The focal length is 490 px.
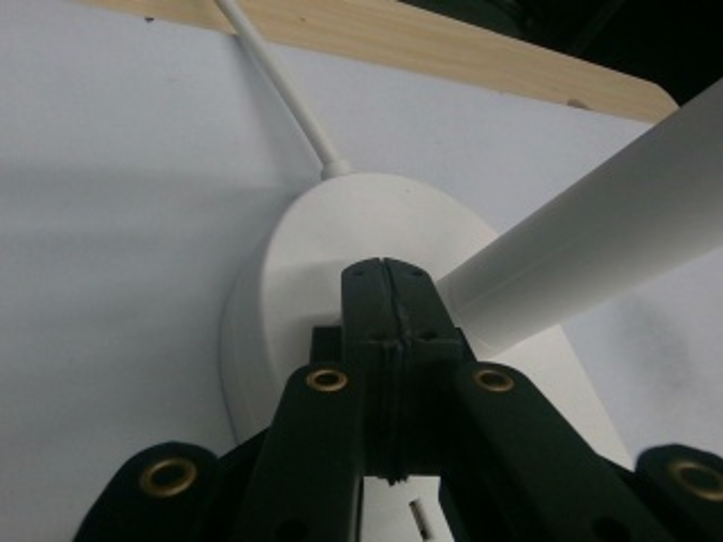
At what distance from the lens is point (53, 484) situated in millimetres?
94

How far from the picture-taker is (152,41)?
16.2 centimetres

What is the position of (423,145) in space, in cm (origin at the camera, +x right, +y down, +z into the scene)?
(2.7, -5.5, 21.9)

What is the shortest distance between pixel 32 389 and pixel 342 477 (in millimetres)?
82

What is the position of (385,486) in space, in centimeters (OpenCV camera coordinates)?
(0.4, 3.7, 8.4)

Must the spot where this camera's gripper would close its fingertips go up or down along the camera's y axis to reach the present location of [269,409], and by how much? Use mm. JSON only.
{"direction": "down", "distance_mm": 21}

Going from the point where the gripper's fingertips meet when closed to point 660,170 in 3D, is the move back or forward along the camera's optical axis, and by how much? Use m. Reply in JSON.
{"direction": "back", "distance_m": 0.038}

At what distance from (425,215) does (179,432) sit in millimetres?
88

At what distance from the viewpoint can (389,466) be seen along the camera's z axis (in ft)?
0.26

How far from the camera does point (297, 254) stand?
0.11 m

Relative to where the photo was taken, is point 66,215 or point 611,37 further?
point 611,37

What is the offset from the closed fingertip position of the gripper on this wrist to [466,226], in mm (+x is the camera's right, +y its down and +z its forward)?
(29, -21, 39)

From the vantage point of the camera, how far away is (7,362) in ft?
0.33

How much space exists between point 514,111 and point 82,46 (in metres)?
0.22

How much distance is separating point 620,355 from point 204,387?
0.19m

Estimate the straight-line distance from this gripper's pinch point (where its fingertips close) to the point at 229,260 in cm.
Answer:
4.9

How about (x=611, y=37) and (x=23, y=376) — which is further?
(x=611, y=37)

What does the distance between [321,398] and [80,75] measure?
13.2 cm

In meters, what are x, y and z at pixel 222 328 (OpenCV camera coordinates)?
(-0.036, 0.015, 0.124)

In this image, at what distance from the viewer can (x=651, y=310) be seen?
0.844ft

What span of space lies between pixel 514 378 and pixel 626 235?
3.2 cm

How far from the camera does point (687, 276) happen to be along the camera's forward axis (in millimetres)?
299

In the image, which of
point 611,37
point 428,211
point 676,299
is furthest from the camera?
point 611,37

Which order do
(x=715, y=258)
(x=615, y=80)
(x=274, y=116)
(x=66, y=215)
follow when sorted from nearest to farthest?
1. (x=66, y=215)
2. (x=274, y=116)
3. (x=715, y=258)
4. (x=615, y=80)

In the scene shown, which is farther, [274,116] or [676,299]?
[676,299]

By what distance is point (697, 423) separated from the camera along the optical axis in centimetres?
23.0

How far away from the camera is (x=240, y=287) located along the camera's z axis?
116 mm
